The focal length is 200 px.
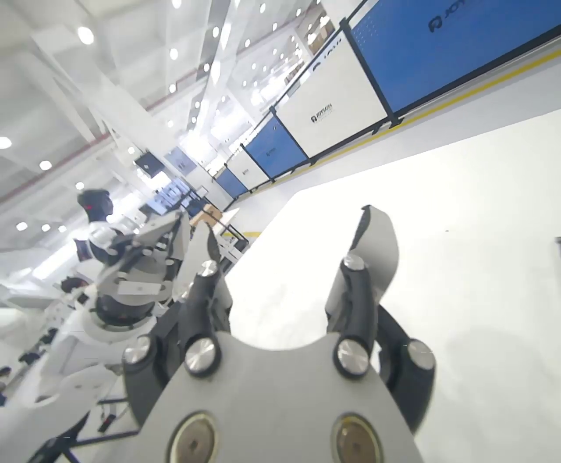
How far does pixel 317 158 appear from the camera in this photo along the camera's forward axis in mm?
3406

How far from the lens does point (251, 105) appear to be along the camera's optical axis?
5616 mm

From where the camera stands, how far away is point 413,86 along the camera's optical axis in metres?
2.083

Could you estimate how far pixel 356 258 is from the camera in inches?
3.40

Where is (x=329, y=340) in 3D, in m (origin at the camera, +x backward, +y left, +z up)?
(-0.062, -0.012, -0.039)

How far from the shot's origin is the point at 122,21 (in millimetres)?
3147

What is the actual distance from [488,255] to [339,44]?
9.080ft

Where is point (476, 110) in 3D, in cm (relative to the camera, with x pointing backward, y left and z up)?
(-159.5, -149.8, 87.0)

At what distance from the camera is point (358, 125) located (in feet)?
8.769

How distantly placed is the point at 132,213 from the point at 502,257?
5.869 m

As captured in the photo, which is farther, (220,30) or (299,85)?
(220,30)

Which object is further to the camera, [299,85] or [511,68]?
[299,85]

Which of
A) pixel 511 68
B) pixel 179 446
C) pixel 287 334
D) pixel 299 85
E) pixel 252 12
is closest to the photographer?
pixel 179 446

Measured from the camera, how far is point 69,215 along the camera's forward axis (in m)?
4.478

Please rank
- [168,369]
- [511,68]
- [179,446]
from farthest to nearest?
[511,68], [168,369], [179,446]

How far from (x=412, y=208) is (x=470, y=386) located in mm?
231

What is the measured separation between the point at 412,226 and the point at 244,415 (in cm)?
31.8

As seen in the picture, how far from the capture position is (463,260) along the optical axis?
0.721ft

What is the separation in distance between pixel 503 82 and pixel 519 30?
0.366 m

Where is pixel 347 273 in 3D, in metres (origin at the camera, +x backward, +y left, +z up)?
(-0.081, -0.023, -0.023)

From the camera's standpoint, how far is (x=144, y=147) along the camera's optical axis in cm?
364.5

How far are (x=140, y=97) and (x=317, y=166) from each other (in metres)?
4.301

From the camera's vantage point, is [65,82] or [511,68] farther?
[65,82]
